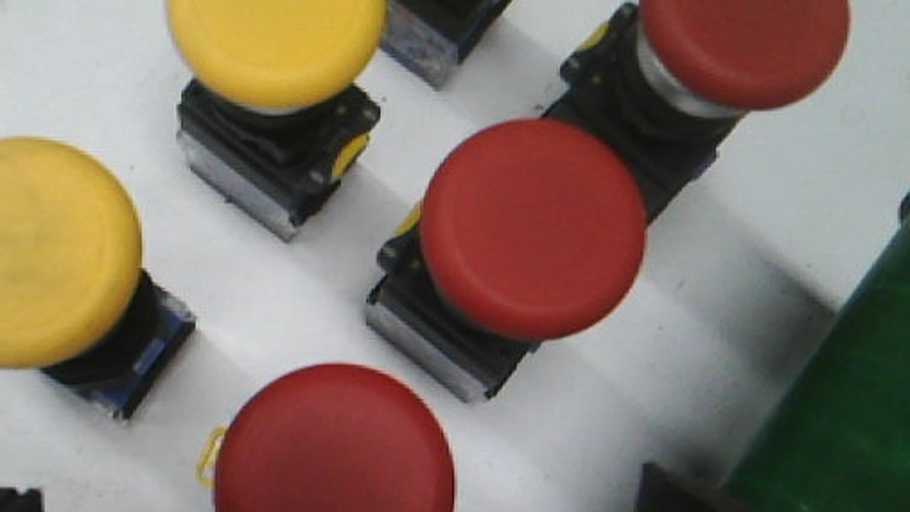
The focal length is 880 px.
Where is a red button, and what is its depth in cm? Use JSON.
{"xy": [334, 466], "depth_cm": 13.8}
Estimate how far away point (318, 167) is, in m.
0.185
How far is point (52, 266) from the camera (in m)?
0.141
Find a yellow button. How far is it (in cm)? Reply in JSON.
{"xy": [20, 241], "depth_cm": 14.1}
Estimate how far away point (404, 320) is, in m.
0.194
